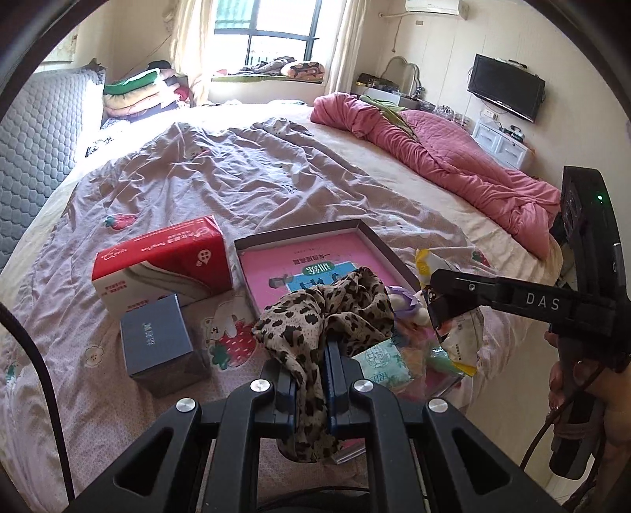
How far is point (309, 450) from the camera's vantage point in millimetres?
84

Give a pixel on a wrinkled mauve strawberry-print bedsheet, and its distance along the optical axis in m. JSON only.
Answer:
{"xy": [245, 174], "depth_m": 0.542}

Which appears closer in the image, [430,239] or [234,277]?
[234,277]

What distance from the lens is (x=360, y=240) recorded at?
41.4 centimetres

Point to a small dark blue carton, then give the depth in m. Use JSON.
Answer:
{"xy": [158, 343], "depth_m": 0.185}

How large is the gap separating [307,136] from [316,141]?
48 mm

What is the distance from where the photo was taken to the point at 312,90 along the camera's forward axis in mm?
2380

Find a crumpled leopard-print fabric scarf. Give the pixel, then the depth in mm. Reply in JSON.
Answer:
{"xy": [327, 316], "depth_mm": 115}

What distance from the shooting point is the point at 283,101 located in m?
1.745

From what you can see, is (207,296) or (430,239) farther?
(430,239)

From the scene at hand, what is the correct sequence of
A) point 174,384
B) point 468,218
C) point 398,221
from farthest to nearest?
point 468,218 → point 398,221 → point 174,384

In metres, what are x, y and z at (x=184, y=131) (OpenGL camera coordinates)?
(-0.398, 0.448, -0.577)

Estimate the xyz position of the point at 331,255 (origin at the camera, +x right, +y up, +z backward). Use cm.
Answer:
(2.9, 3.3, -37.7)

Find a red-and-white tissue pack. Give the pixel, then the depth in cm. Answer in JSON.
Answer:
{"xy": [162, 261], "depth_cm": 23.3}

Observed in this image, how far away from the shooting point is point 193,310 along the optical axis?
0.286 meters

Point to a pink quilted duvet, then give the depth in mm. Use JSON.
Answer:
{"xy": [454, 158], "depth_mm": 702}

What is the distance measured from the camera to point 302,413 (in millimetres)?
84

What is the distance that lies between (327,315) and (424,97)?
10.315 feet

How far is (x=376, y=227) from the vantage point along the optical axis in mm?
466

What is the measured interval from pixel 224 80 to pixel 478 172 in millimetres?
2675

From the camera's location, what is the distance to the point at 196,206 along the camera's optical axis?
429 mm

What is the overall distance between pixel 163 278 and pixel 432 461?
11.36 inches
